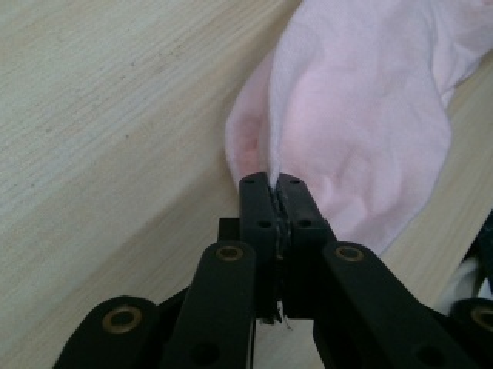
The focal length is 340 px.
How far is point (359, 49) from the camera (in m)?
0.127
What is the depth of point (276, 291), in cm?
8.1
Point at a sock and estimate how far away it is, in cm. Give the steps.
Location: (359, 99)
Edge pixels: (279, 41), (450, 132)
Span in pixels = √((450 - 279)² + (132 - 41)²) = 194 px
Physical span ≈ 6.8 cm
Distance = focal length · physical span / span in pixels = 340 · 6.8 / 194 = 11.9 cm
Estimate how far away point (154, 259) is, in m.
0.115
